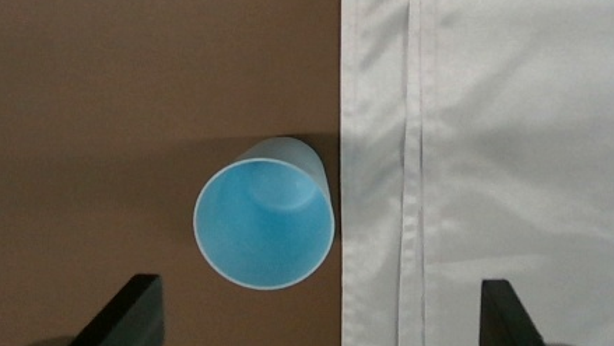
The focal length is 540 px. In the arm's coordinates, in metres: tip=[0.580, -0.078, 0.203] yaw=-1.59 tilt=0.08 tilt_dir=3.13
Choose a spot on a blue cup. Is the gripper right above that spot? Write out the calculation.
Blue cup: pixel (265, 223)
Where the gripper would land: (341, 140)
Offset right in the picture: about -0.052 m
Offset up in the picture: about -0.053 m
Picture right, in the arm's axes = (cos(yaw), sin(yaw)) = (cos(-1.59), sin(-1.59)) = (-0.019, -1.000)
Picture up, in the arm's axes = (-sin(yaw), cos(yaw)) = (1.000, -0.019)
Move = offset right * picture right + offset up * picture up = -0.052 * (-0.019, -1.000) + (-0.053) * (1.000, -0.019) = (-0.052, 0.053) m
New position = tip + move = (0.580, -0.078) + (-0.052, 0.053) = (0.528, -0.025) m
Length of the move = sqrt((-0.052)^2 + 0.053^2) = 0.074 m
Lined up (within 0.02 m)? 0.074 >= 0.02, so no
